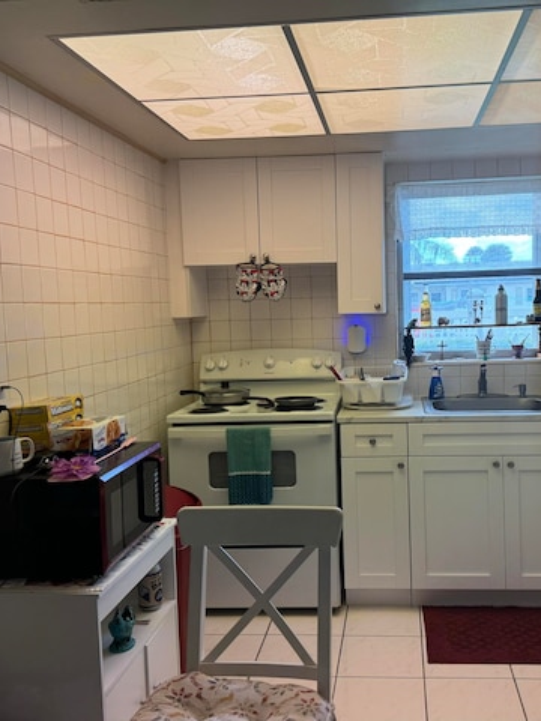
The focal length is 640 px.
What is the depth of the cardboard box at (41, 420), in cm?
181.7
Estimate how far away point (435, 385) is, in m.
3.438
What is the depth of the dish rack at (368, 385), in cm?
309.2
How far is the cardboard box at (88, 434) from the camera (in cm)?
185.2
